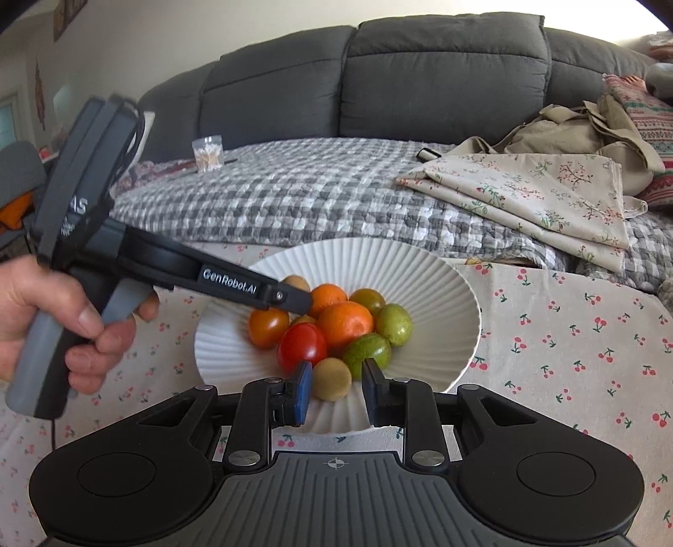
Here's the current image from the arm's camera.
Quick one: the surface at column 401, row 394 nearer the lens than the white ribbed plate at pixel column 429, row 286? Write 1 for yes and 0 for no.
1
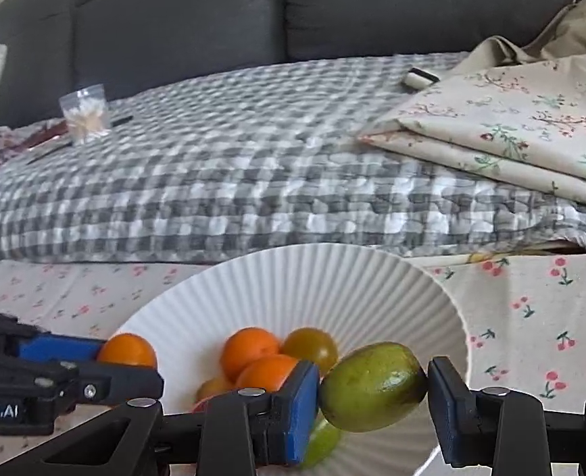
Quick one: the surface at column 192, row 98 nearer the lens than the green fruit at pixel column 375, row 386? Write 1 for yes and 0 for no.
0
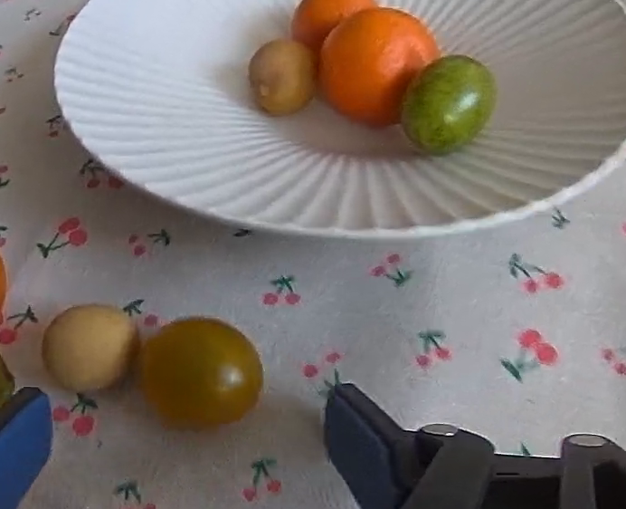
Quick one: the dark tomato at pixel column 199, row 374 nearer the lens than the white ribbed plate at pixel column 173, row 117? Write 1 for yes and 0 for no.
1
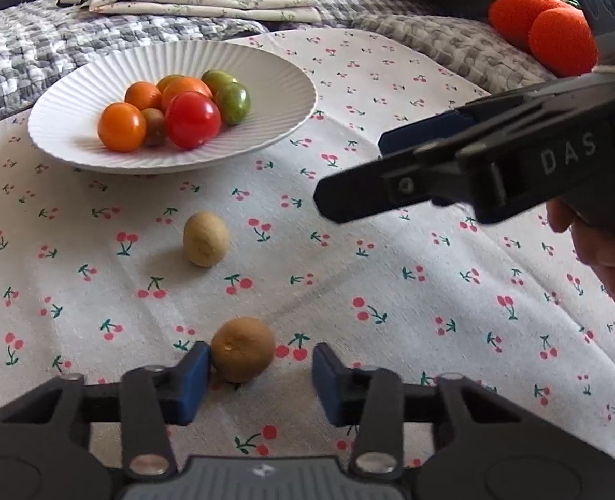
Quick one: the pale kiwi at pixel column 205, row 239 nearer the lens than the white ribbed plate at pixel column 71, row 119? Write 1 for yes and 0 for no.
1
